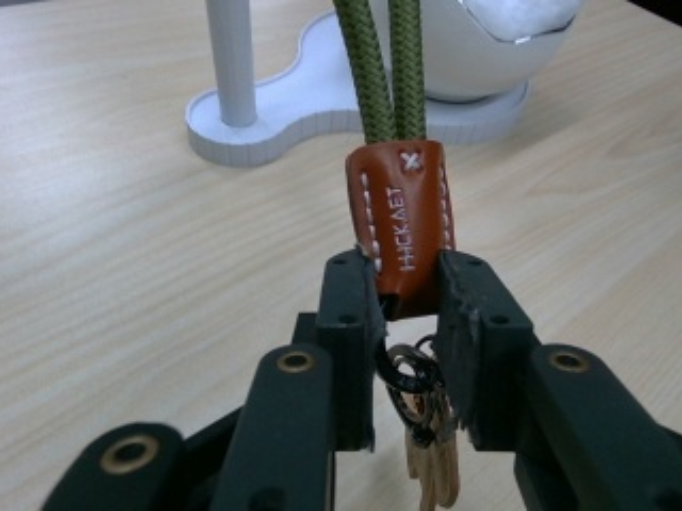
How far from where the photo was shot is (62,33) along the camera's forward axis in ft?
1.08

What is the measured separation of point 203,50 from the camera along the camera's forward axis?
0.34 meters

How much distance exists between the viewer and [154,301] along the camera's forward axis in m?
0.20

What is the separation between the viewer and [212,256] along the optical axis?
0.22 metres

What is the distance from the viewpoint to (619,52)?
1.342 feet

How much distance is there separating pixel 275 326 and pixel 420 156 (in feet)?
0.42

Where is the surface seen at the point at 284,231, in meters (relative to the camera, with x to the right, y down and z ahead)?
(-0.028, -0.012, 0.235)

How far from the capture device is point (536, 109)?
13.03 inches

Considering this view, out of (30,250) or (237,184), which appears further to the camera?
(237,184)

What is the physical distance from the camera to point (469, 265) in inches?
3.52

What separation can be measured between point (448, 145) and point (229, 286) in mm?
166

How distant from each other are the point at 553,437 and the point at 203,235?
7.72 inches

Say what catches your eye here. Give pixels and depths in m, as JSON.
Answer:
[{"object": "orange leather tag", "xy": [403, 218], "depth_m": 0.090}]

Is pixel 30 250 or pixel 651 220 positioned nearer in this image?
pixel 30 250

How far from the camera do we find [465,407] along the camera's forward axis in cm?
7.8

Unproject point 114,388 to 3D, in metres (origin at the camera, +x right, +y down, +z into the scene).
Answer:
(-0.085, 0.050, 0.178)

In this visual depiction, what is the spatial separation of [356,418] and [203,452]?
2.4 centimetres

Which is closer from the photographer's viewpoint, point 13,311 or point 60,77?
point 13,311
